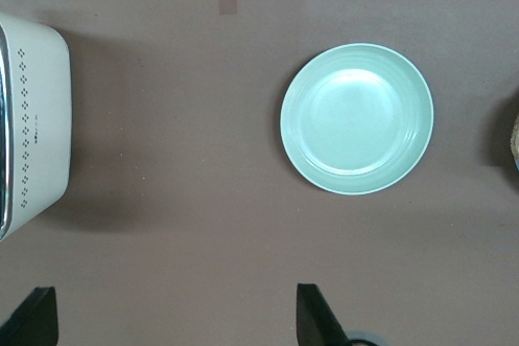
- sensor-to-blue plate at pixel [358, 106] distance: 541 mm
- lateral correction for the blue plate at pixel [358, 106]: right
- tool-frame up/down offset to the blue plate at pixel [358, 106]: 76 mm up
